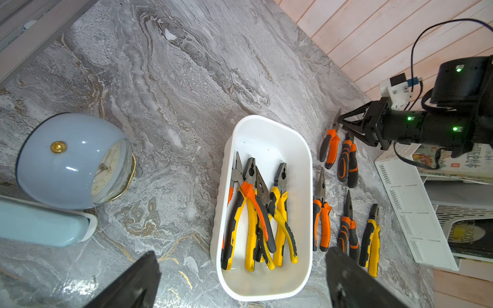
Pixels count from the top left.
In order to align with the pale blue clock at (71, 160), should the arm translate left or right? Left
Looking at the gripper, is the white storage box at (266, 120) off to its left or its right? Right
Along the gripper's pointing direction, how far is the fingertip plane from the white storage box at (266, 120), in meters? 0.219 m
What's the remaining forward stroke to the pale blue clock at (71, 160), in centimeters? 6.3 cm
